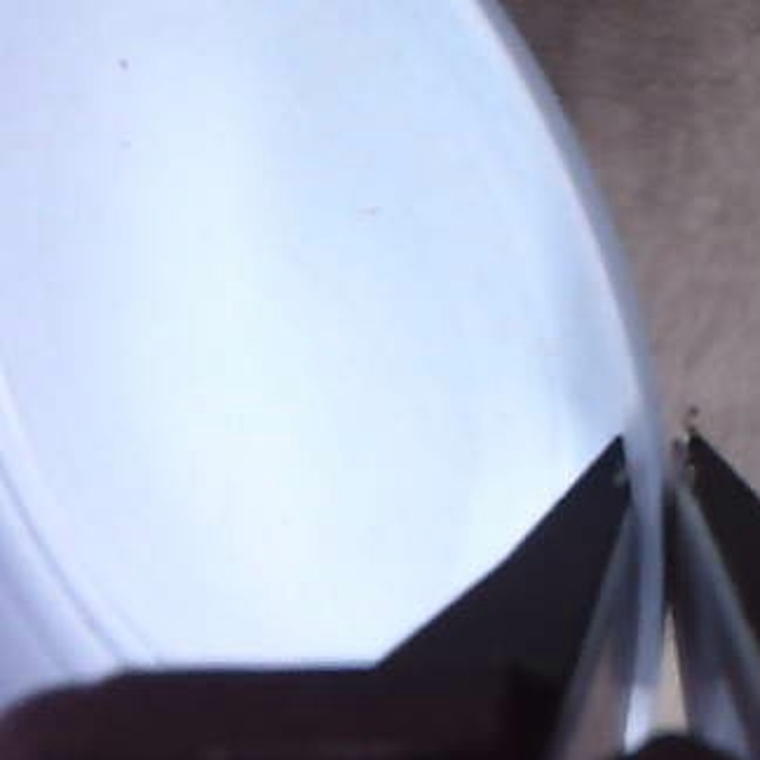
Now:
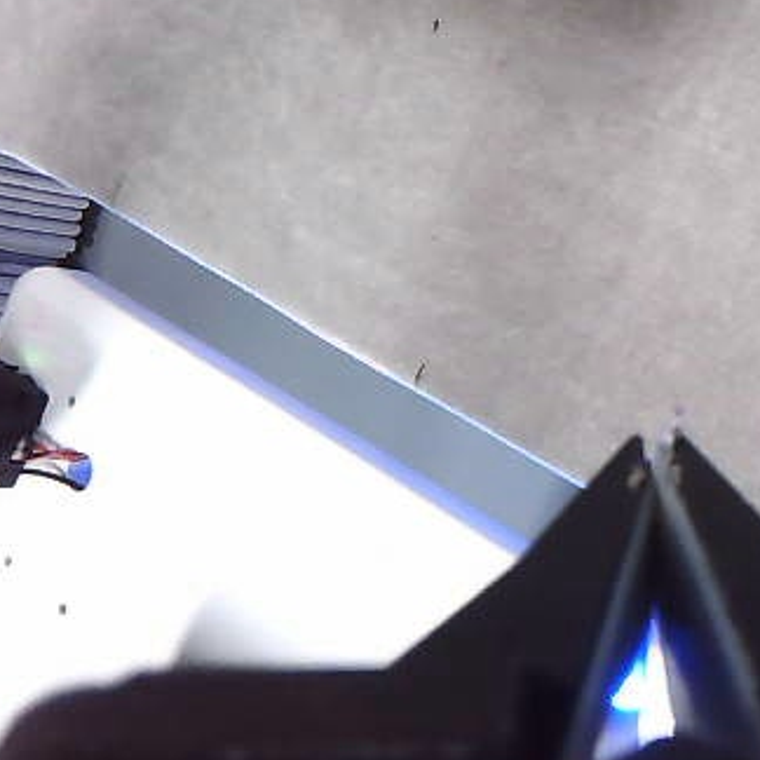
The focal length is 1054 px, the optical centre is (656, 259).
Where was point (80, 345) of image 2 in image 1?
out of view
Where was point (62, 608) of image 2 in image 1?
out of view
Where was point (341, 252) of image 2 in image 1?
out of view
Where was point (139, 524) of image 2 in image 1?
out of view
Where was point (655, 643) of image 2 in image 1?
moved
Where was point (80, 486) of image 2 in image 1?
out of view
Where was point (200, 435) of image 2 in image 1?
out of view
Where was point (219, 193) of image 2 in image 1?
out of view
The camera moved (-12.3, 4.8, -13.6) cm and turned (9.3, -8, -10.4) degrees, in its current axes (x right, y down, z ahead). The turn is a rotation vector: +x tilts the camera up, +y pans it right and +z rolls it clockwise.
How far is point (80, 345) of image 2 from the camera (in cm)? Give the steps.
Match in image 1: out of view, so can't triangulate
Depth ≈ 56.7 cm
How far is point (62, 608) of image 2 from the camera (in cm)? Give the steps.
Match in image 1: out of view, so can't triangulate
Depth ≈ 54.5 cm
